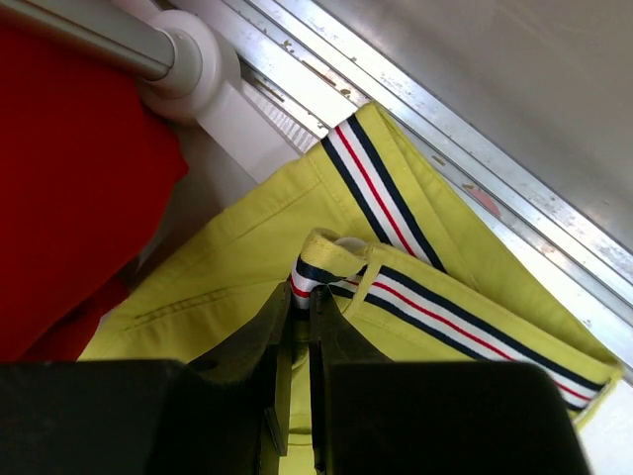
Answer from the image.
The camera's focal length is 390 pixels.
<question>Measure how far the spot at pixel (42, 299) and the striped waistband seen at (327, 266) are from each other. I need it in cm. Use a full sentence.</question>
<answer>The spot at pixel (42, 299) and the striped waistband seen at (327, 266) sit about 8.5 centimetres from each other.</answer>
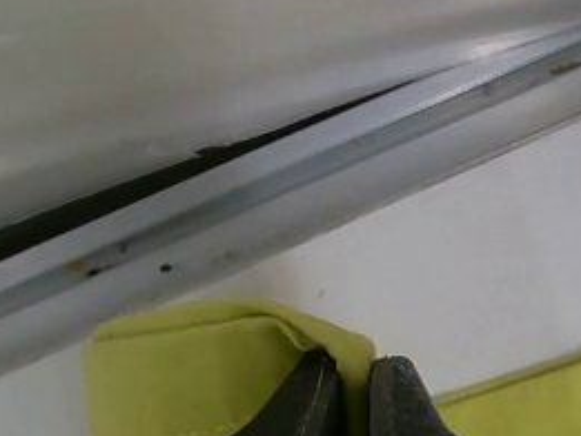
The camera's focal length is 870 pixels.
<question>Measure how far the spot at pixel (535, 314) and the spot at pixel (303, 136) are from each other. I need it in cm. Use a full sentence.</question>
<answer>The spot at pixel (535, 314) and the spot at pixel (303, 136) sit about 10.5 centimetres from each other.</answer>
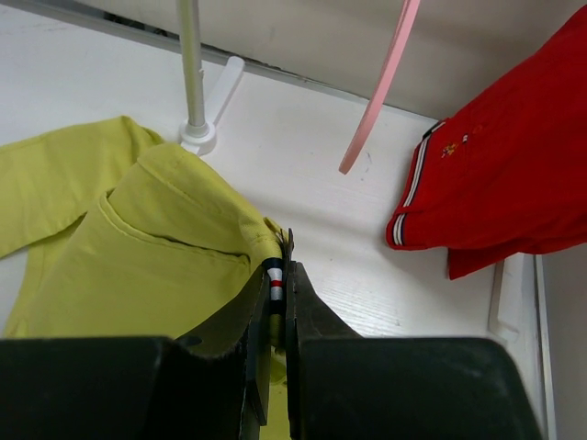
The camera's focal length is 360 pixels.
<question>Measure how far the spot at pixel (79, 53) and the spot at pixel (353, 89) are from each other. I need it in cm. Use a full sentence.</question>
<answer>The spot at pixel (79, 53) and the spot at pixel (353, 89) sit about 50.1 centimetres from each other.</answer>
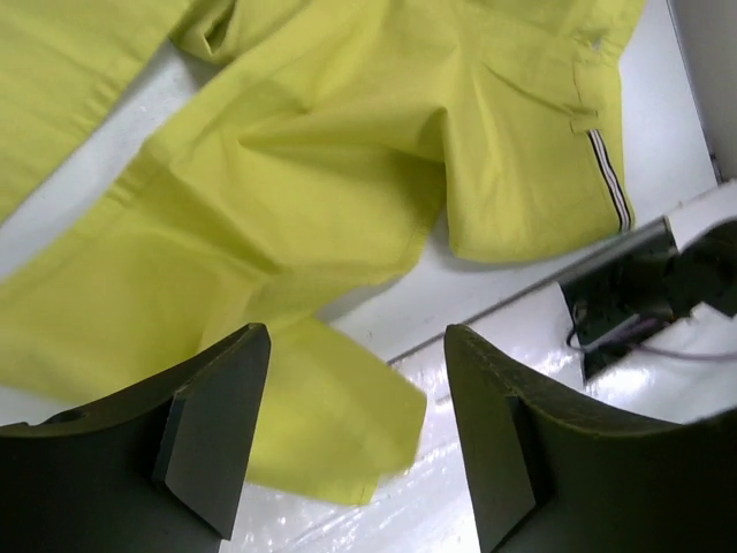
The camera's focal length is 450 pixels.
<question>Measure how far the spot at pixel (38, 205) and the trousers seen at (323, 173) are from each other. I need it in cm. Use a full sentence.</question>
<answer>The spot at pixel (38, 205) and the trousers seen at (323, 173) sit about 19.4 centimetres from each other.</answer>
